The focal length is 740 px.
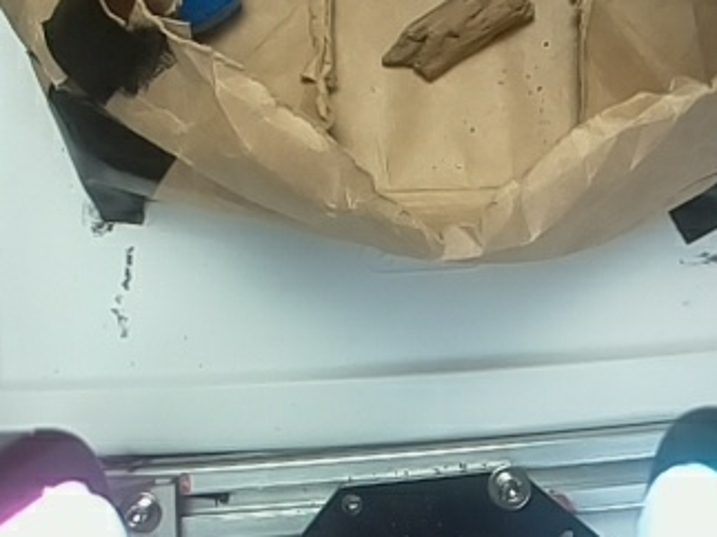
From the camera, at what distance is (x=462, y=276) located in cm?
29.1

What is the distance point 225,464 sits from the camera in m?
0.285

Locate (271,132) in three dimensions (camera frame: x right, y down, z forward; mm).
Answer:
(-19, -30, 160)

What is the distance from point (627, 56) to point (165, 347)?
22.1 cm

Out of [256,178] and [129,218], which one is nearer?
[256,178]

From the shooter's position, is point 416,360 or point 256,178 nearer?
point 256,178

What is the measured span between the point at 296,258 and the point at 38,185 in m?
0.107

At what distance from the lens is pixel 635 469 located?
290 mm

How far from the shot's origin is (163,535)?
279 mm

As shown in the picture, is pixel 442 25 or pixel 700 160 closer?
pixel 700 160

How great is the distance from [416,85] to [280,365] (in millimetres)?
125

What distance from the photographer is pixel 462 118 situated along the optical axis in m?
0.296

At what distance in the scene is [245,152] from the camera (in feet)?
0.533

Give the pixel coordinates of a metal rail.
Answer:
[325,495]

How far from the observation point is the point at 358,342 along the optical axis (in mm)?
289

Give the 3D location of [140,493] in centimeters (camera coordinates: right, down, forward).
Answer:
(-8.2, 8.5, 27.9)

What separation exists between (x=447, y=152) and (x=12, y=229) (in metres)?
0.176

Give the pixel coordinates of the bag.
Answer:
(347, 176)

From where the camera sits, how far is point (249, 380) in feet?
0.943
